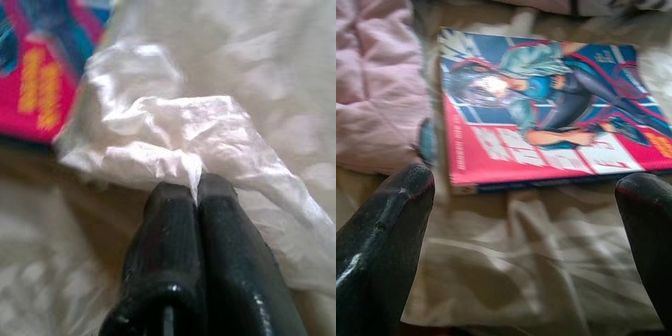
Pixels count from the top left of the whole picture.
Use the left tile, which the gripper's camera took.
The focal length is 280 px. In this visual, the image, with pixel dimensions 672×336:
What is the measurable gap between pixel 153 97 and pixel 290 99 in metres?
0.061

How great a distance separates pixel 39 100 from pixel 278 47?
0.108 metres

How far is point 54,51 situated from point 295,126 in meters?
0.104

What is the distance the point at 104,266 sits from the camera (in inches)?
4.44

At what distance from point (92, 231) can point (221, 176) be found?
55mm

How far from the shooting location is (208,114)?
0.108 metres

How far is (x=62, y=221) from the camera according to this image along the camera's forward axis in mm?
113

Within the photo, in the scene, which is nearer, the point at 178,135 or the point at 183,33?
the point at 178,135

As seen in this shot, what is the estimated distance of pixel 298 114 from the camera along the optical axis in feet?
0.396

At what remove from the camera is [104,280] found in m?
0.113

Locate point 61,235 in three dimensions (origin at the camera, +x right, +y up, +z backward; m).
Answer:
(-0.042, -0.027, -0.113)

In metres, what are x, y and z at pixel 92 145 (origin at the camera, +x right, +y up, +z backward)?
(-0.029, 0.009, -0.109)

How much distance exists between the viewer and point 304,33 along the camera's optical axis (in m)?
0.131

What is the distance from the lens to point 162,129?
3.97 inches

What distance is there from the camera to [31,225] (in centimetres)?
11.5

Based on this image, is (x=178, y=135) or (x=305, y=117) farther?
(x=305, y=117)
